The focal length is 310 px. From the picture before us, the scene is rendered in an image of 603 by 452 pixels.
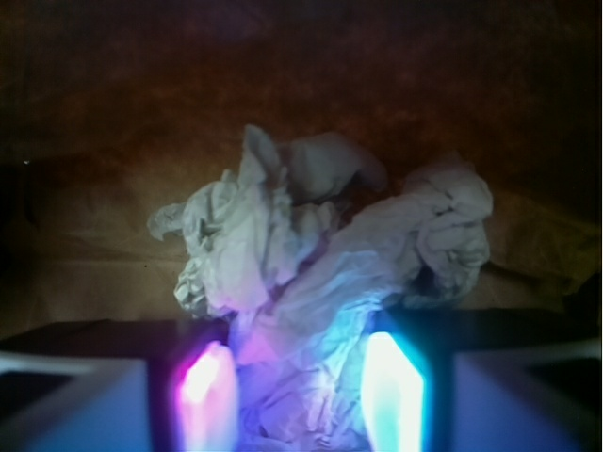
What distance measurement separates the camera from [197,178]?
0.071 m

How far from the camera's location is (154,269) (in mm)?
75

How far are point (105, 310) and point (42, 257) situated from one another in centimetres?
2.0

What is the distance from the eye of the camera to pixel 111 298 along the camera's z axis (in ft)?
0.239

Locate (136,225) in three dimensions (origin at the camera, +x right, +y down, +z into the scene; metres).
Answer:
(-0.036, -0.001, 0.074)

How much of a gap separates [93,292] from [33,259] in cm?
1.7

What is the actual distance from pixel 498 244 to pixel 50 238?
0.353ft

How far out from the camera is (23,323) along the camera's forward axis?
6.9 cm

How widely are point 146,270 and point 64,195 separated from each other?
2.5 centimetres

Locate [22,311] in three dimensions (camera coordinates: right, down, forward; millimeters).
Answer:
(-64, 19, 69)

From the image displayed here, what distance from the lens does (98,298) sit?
73mm

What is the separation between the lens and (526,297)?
0.072 m

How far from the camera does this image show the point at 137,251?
7.5 cm

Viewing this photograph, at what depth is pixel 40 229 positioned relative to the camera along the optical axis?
0.228 feet

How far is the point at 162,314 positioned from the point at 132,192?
0.030 meters

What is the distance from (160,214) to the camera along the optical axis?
73 millimetres

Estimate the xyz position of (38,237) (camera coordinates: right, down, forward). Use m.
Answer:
(-0.059, 0.002, 0.070)
